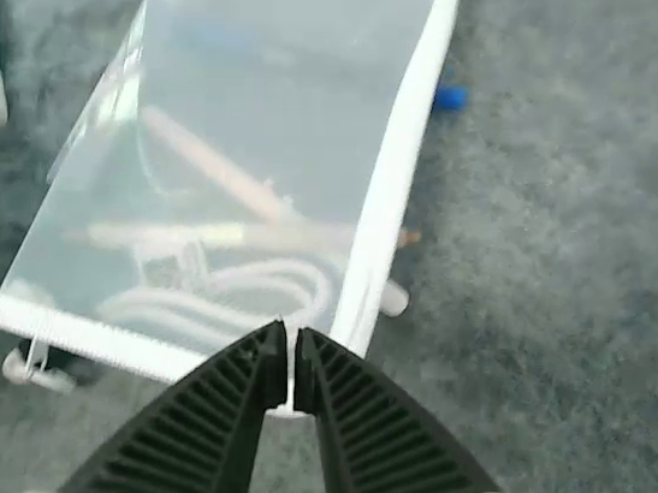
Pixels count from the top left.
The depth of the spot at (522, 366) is 213 millimetres.
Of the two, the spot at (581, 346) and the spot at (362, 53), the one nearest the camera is the spot at (581, 346).
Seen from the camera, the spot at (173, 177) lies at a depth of 236 millimetres.
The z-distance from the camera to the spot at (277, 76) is 249 millimetres.
